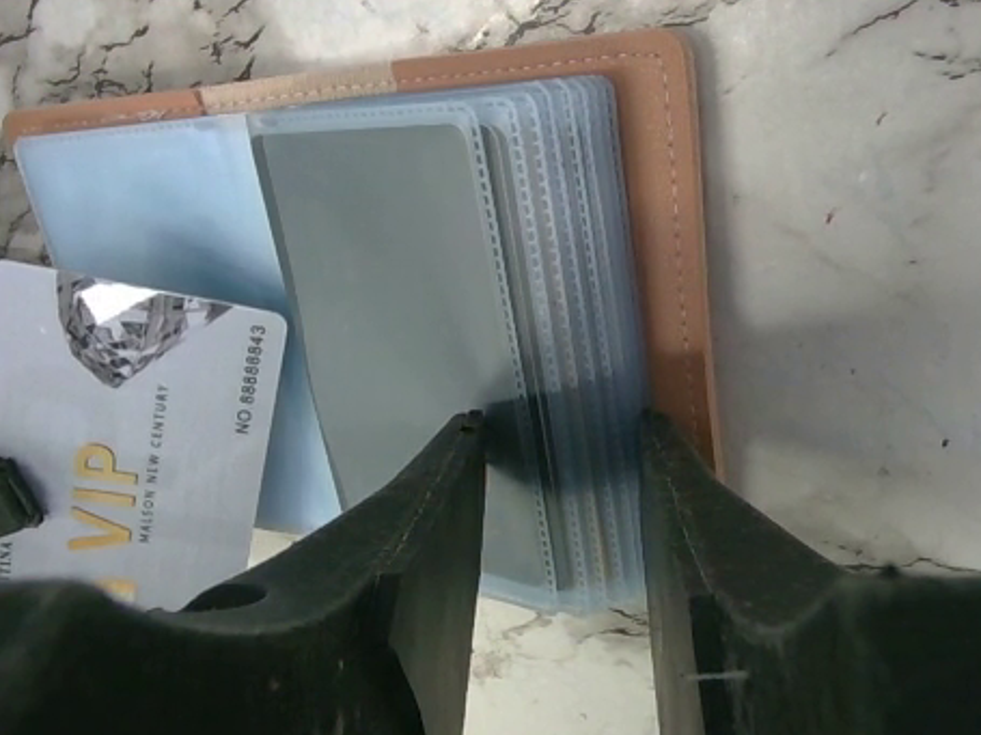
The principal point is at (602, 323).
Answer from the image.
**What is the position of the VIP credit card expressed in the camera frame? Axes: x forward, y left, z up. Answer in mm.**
(169, 96, -15)

